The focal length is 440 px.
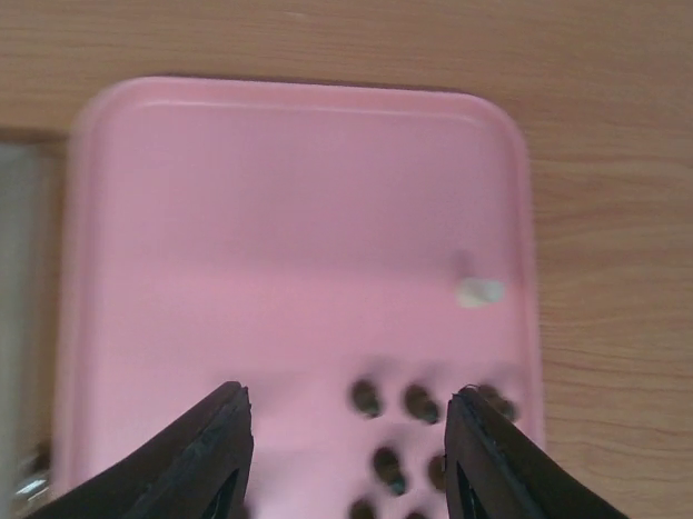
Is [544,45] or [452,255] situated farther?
[544,45]

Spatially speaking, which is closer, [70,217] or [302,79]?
[70,217]

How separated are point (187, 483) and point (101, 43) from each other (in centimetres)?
23.4

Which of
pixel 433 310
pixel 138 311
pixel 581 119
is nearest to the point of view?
pixel 138 311

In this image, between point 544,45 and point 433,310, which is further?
point 544,45

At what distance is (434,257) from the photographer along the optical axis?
0.229 m

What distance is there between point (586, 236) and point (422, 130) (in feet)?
0.367

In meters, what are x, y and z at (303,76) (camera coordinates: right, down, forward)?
(-0.023, -0.098, 0.233)

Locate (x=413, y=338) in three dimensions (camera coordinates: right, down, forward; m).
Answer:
(0.034, 0.040, 0.223)

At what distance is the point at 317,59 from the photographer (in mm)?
235

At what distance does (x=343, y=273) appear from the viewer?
8.72 inches

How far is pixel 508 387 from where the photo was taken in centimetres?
22.7

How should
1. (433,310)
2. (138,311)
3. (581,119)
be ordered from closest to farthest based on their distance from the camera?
(138,311), (433,310), (581,119)

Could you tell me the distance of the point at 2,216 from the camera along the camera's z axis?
18.1 centimetres

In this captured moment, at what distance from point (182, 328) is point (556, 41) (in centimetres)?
26.6

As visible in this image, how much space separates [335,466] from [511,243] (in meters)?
0.146

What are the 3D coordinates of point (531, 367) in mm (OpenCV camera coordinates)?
(94, 55, 222)

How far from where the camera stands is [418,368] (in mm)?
221

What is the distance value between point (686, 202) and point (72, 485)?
356mm

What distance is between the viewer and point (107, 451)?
0.641ft

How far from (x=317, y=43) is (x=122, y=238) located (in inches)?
5.66

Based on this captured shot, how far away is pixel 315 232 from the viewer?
222 millimetres

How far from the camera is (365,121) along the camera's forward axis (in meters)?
0.232
